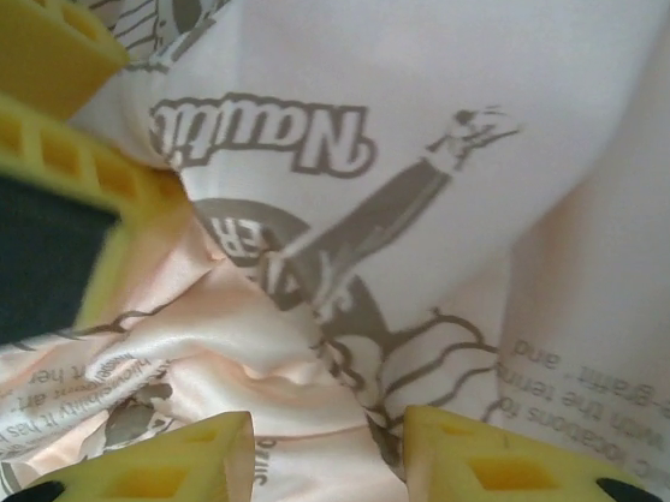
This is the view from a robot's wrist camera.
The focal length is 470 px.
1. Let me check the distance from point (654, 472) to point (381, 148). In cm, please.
That's roughly 9.6 cm.
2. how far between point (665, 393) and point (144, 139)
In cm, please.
About 12.7 cm.
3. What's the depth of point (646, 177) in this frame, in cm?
Maybe 10.7 cm.
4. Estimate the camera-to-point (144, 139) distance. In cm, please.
It's 9.6 cm away.
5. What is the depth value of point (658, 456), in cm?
The depth is 10.7 cm.
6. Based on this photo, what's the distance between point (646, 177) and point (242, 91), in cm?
About 9.1 cm, straight-line.
